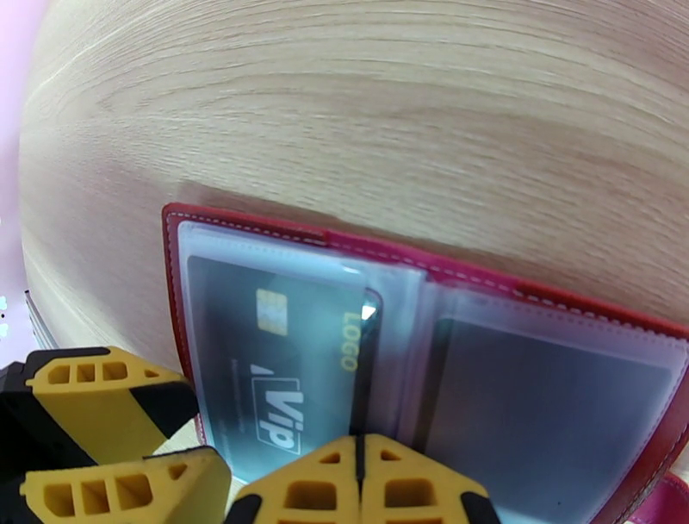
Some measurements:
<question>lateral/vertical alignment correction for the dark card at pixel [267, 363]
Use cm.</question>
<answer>2.7 centimetres to the left, 1.9 centimetres up.</answer>
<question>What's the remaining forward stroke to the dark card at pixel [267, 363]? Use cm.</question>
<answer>Roughly 1.5 centimetres.</answer>
